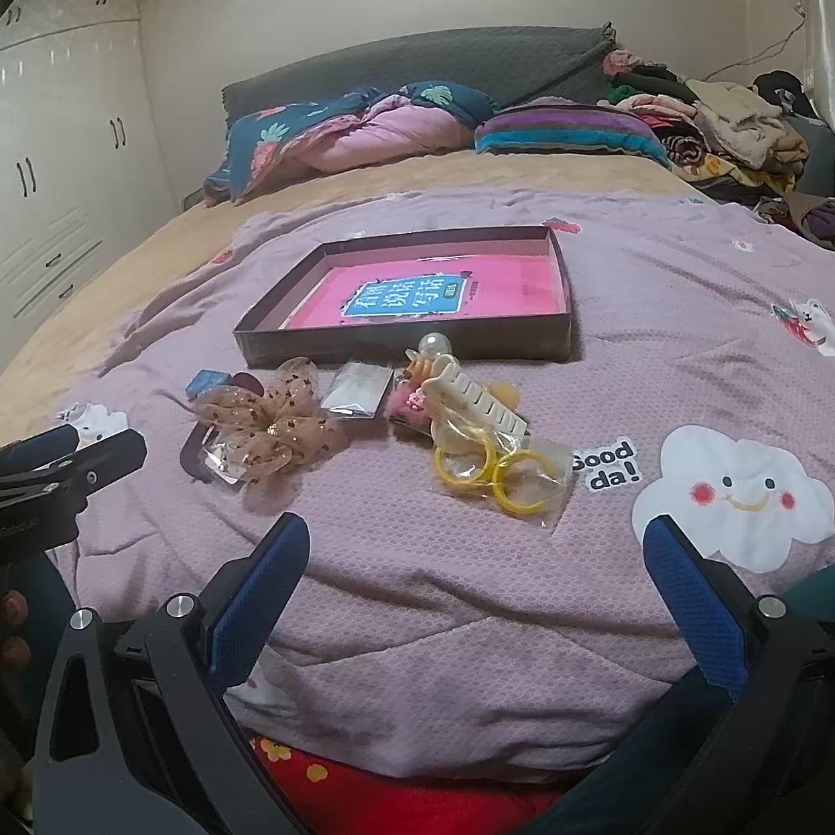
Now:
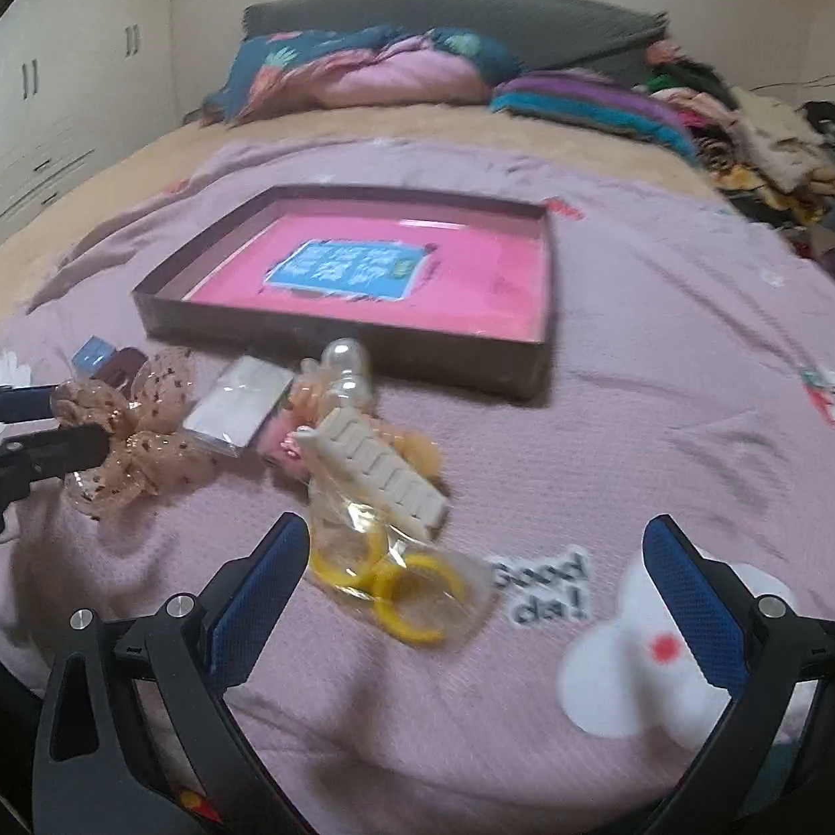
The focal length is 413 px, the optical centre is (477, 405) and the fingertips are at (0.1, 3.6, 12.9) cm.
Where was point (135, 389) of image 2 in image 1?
[268, 390]
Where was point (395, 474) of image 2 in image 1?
[493, 405]
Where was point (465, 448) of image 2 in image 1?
[530, 392]
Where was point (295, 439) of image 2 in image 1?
[420, 391]
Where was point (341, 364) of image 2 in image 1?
[434, 350]
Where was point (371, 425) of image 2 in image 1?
[468, 379]
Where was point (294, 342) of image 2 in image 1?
[385, 348]
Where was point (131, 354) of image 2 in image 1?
[244, 376]
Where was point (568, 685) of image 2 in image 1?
[639, 526]
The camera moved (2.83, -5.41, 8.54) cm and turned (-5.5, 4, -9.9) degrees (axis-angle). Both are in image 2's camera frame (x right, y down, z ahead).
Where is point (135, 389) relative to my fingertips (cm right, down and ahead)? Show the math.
Match in image 1: (268, 390)
Lens distortion: too large to triangulate
Depth by eye ≈ 17.2 cm
Right of the camera ≈ -19.2 cm
Down from the camera ≈ -0.9 cm
From the fingertips = (right, down, depth) − fingertips = (-19.2, -0.9, 17.2) − (0.1, 3.6, 12.9) = (-19.3, -4.5, 4.3) cm
Between the fingers? no
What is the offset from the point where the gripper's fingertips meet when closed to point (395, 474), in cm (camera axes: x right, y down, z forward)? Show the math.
Match in image 1: (493, 405)
Lens distortion: small
With the camera's turn undone = (493, 405) rotated by (5.5, -4, 9.9) degrees = (467, 366)
Parallax in y = 366 − 474 = -108 px
Pixels from centre = 366 − 405 = -39 px
Depth = (focal length × move down − pixels from centre × move ahead) / parallax = (413 × (-5.41) − (-39) × 8.54) / (-108) = (-2234.33 − (-333.06)) / (-108) = -1901.27 / (-108) = 17.6 cm
Right of the camera = (x − centre x) × depth / focal length = (395 − 477) × 17.6 / 413 = -3.5 cm
Down from the camera = (y − centre y) × depth / focal length = (474 − 405) × 17.6 / 413 = 2.9 cm
From the fingertips = (right, down, depth) − fingertips = (-3.5, 2.9, 17.6) − (0.1, 3.6, 12.9) = (-3.6, -0.7, 4.7) cm
Between the fingers? no
